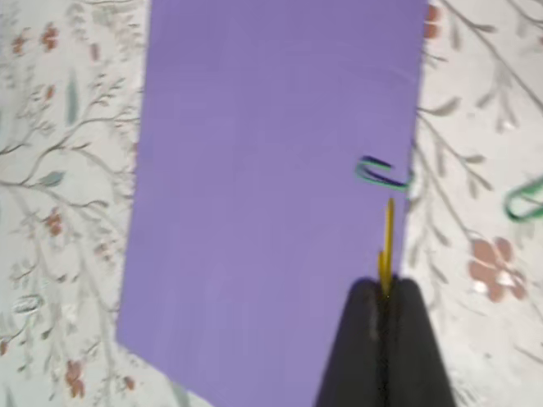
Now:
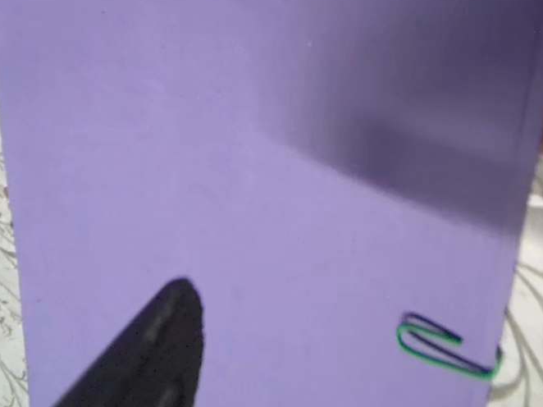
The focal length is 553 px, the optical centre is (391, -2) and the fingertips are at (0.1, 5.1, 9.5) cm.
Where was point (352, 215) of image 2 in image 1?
[334, 99]
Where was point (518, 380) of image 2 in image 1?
[423, 191]
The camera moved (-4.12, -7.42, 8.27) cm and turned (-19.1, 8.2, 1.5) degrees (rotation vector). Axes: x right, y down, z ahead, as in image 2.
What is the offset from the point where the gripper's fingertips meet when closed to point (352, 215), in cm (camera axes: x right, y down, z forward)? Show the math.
Match in image 1: (334, 99)
Lens distortion: small
Without the rotation = (334, 99) rotated by (19.1, -8.2, -1.5) degrees = (252, -85)
Parallax in y = -85 − 215 = -300 px
Pixels from centre = -85 − (-2) = -83 px
Depth = (focal length × move down − pixels from centre × move ahead) ÷ parallax = (553 × (-7.42) − (-83) × 8.27) ÷ (-300) = (-4103.26 − (-686.41)) ÷ (-300) = -3416.85 ÷ (-300) = 11.4 cm
Right of the camera ≈ -0.8 cm
Down from the camera ≈ 4.2 cm
From the fingertips = (right, down, depth) − fingertips = (-0.8, 4.2, 11.4) − (0.1, 5.1, 9.5) = (-0.9, -0.9, 1.9) cm
Between the fingers? no
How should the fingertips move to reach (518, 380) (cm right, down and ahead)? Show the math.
Match in image 1: (423, 191)
Lens distortion: small
Without the rotation = (423, 191) rotated by (19.1, -8.2, -1.5) degrees = (346, -1)
Parallax in y = -1 − 380 = -381 px
Pixels from centre = -1 − (-2) = 1 px
Depth = (focal length × move down − pixels from centre × move ahead) ÷ parallax = (553 × (-7.42) − 1 × 8.27) ÷ (-381) = (-4103.26 − 8.27) ÷ (-381) = -4111.53 ÷ (-381) = 10.8 cm
Right of the camera ≈ 2.5 cm
Down from the camera ≈ 7.0 cm
From the fingertips = (right, down, depth) − fingertips = (2.5, 7.0, 10.8) − (0.1, 5.1, 9.5) = (2.4, 1.9, 1.3) cm
Between the fingers? no
